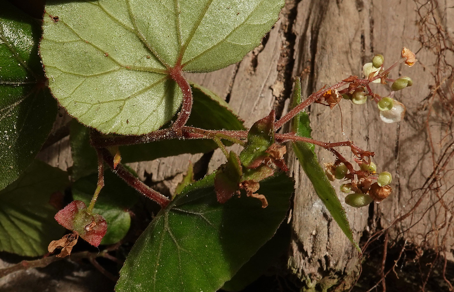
how far away is the green seed capsule near (358, 200) from the camera in this shot
In centimeters, please. Answer: Around 15.7 cm
Distance of the dead brown leaf fragment near (64, 245) from the lens (centimeters)? Answer: Around 16.7 cm
From the camera's point of view, is the spot at pixel (151, 248) or the small green leaflet near (316, 169) farther away? Answer: The spot at pixel (151, 248)
What distance separates the plant stem near (305, 105) from the camera (centimeters)? Answer: Around 16.0 cm
How far is the cluster of buds near (377, 76) from where the picture was taken (centimeters)? Answer: Around 16.1 cm
How far is it from the green seed capsule near (358, 200) over to the small green leaflet near (316, 169) (centimeters)? Answer: Around 1.7 cm
Give me the range from the camera to the spot at pixel (428, 231). In centimeters, please. Answer: Around 23.8 cm
If I'm looking through this camera, how far away is the spot at pixel (2, 138) (centimeters)? Answer: Around 18.0 cm
